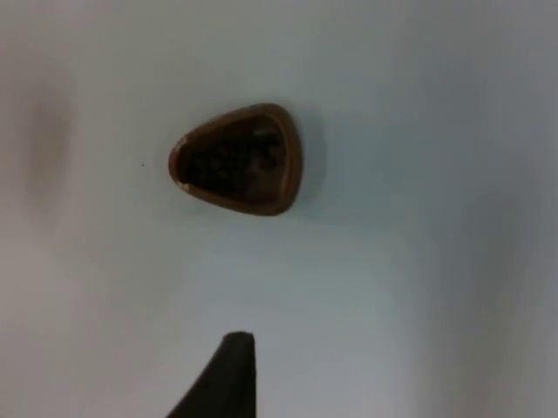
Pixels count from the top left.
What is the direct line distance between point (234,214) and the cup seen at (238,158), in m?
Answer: About 0.041 m.
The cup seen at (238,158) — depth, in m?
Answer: That's 0.383 m.
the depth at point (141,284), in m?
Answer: Point (141,284) sits about 0.398 m away.
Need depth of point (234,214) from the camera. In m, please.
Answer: I'd estimate 0.386 m.
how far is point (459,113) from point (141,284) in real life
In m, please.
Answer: Around 0.257 m.
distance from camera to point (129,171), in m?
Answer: Estimated at 0.402 m.
